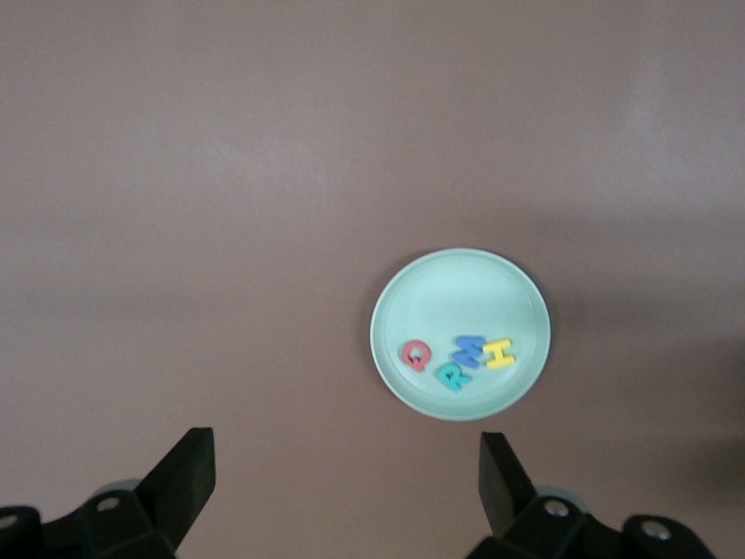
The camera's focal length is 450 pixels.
Side to side, the width of the mint green plate at pixel 456,291 is about 8in.
The mint green plate at pixel 456,291 sits 20in from the camera.
